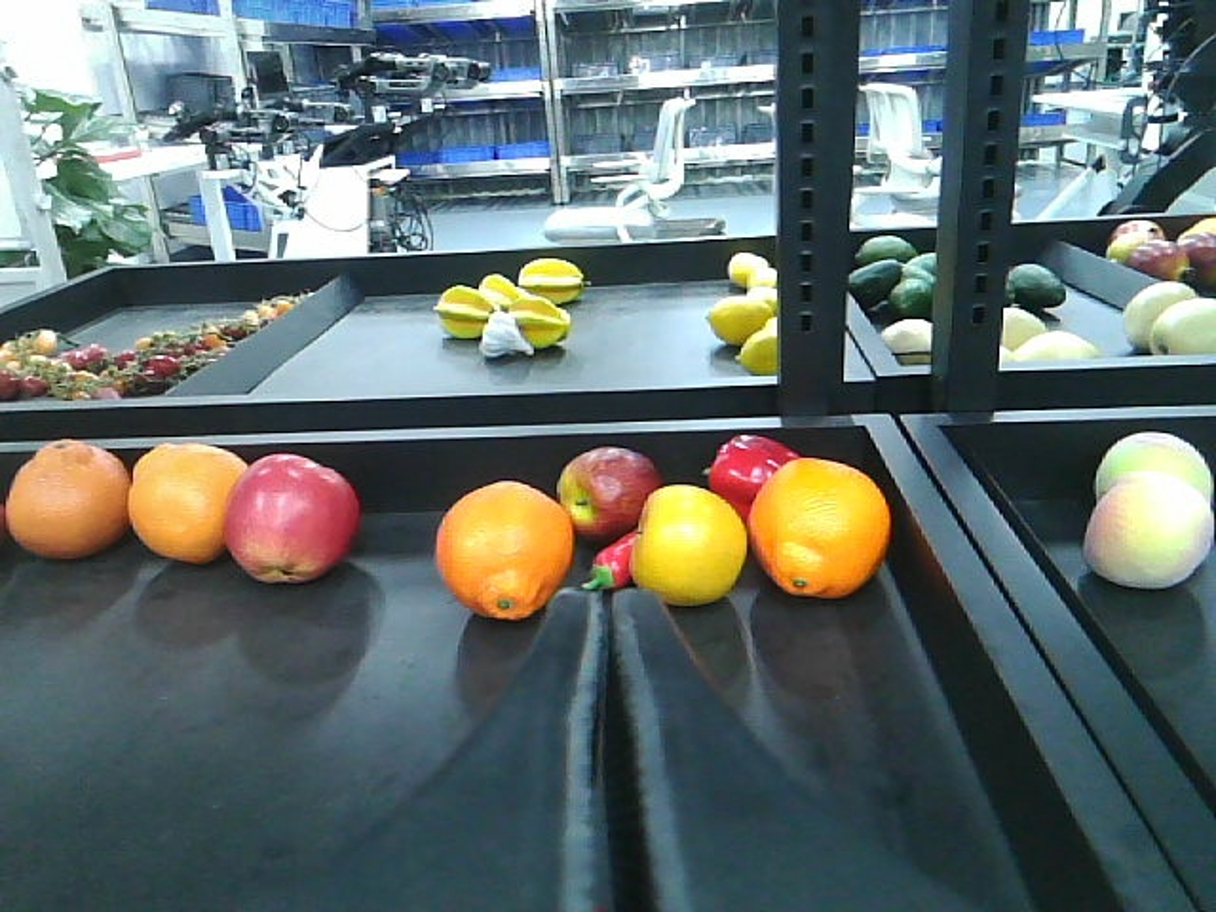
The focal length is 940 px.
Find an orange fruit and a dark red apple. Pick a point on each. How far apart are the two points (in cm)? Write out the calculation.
Orange fruit: pixel (504, 542), depth ≈ 61.8 cm
Dark red apple: pixel (293, 512), depth ≈ 68.1 cm
Difference in the image plane ≈ 15.9 cm
Depth difference = 68.1 − 61.8 = 6.3 cm
Distance = √(difference in the image plane² + depth difference²) = √(15.9² + 6.3²) = 17.1 cm
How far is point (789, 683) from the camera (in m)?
0.565
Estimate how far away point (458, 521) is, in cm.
63.6
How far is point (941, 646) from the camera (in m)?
0.552
